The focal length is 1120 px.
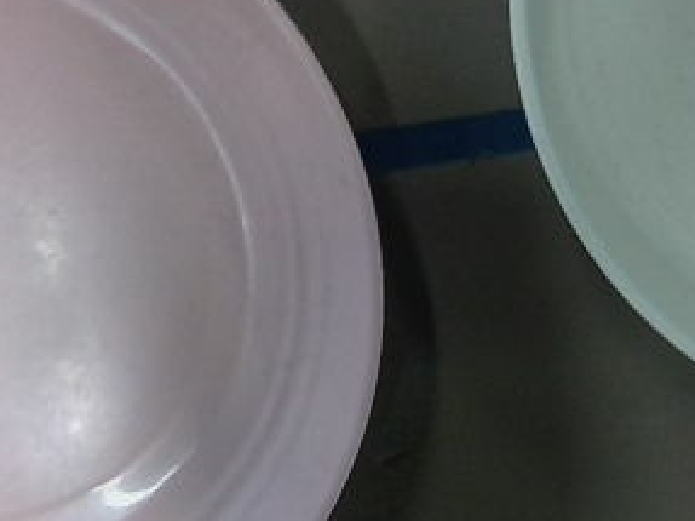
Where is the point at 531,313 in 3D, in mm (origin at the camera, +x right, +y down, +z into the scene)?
(43, 12, 263)

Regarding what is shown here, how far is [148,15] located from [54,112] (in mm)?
30

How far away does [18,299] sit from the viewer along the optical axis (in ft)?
0.848

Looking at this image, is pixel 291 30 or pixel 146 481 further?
pixel 146 481

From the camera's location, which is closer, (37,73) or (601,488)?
(37,73)

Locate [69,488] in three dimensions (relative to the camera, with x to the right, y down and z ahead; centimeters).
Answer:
(-6.6, 5.4, 26.6)

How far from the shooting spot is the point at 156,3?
246 millimetres

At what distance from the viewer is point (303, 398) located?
0.253m

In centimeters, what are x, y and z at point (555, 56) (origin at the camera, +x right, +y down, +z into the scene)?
(4.3, -4.2, 23.1)

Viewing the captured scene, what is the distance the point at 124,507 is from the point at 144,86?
9.9 centimetres

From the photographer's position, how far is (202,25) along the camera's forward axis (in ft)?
0.811

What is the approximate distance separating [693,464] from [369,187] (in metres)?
0.102

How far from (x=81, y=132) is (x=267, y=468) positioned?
8.7cm

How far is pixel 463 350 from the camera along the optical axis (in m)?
0.265

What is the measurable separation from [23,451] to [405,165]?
0.112 metres

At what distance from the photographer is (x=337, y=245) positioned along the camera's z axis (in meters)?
0.244

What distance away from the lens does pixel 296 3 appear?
0.824ft

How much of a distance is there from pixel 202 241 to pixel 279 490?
6.0cm

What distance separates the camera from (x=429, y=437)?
26.9cm

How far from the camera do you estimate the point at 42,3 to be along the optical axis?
246mm
